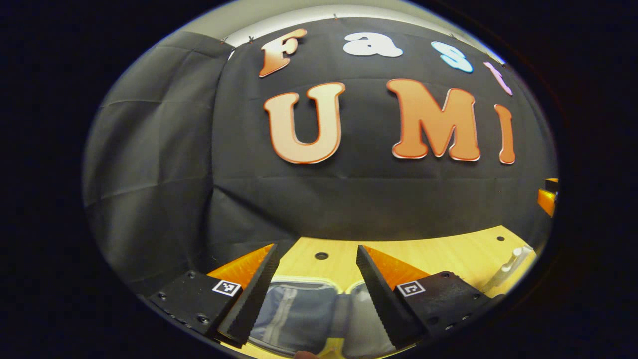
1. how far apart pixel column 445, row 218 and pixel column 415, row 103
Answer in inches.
21.1 inches.
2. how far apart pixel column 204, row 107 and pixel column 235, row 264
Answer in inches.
32.8 inches.
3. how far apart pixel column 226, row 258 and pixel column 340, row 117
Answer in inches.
36.6 inches.
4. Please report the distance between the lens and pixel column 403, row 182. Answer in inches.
20.4 inches.
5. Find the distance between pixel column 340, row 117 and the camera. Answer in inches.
20.4 inches.
